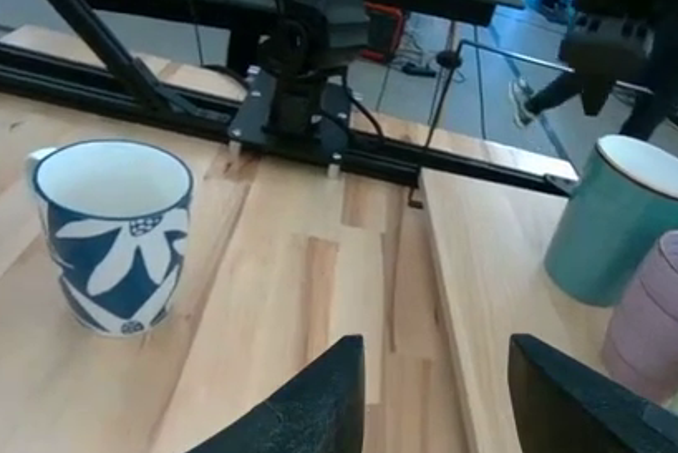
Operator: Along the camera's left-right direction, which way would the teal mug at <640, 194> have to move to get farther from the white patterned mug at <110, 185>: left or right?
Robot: right
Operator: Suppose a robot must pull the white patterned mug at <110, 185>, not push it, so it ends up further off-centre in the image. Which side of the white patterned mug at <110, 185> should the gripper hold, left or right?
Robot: left
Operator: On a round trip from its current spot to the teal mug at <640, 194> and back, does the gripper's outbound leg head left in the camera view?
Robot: no
